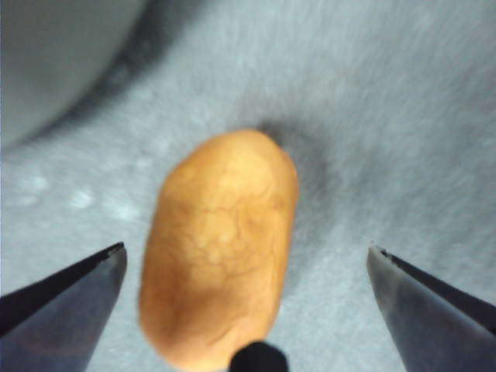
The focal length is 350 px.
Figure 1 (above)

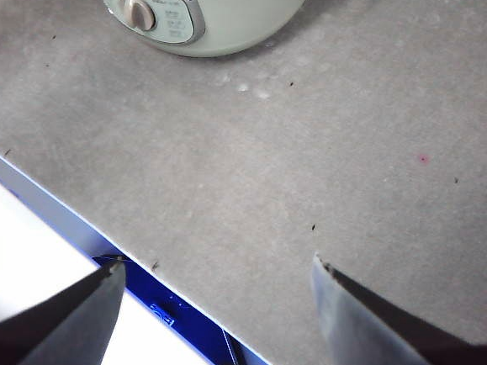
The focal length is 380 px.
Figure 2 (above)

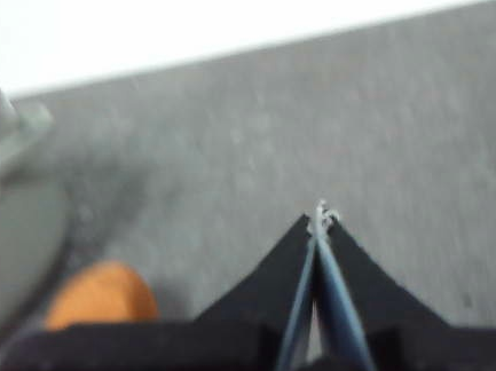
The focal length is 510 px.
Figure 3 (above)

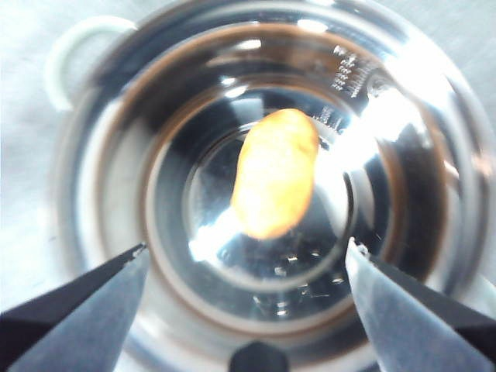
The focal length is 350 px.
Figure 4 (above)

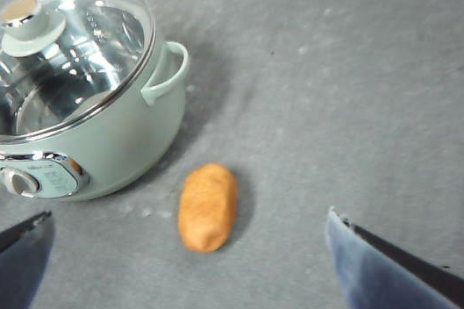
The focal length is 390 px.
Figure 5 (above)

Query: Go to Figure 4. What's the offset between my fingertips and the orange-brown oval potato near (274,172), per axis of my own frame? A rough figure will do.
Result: Right by 1 cm, up by 1 cm and forward by 7 cm
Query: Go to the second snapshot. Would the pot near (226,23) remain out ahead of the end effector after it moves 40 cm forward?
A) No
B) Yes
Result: A)
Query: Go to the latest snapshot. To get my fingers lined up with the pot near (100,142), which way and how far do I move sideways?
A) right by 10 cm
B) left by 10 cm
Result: B)
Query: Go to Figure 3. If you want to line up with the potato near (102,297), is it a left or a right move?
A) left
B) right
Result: A)
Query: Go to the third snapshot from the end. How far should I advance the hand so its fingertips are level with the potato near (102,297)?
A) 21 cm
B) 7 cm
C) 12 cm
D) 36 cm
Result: C)
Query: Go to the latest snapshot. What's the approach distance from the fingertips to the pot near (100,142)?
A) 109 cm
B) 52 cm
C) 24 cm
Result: C)
